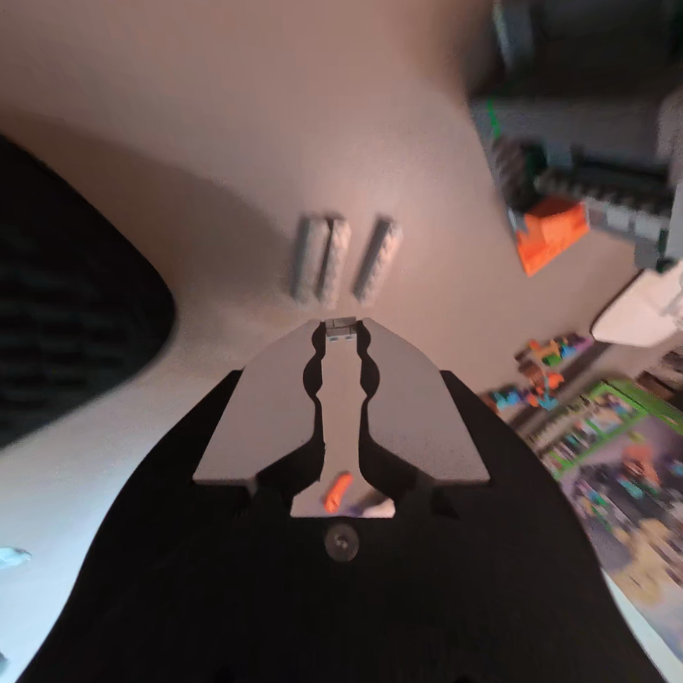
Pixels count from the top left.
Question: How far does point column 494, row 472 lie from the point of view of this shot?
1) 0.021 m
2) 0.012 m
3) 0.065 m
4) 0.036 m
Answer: 3

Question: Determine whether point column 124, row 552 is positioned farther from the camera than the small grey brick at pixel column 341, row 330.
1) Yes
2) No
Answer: 2

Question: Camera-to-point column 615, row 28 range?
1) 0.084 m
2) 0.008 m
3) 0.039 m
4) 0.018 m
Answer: 1

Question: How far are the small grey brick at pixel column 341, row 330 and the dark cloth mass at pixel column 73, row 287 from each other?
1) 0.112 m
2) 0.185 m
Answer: 1

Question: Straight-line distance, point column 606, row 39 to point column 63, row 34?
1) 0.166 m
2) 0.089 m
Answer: 1

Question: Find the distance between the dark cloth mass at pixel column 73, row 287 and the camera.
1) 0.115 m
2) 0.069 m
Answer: 1

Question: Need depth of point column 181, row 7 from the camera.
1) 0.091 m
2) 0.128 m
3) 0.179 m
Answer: 1

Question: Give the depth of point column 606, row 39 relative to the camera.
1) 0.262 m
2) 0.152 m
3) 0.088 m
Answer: 3

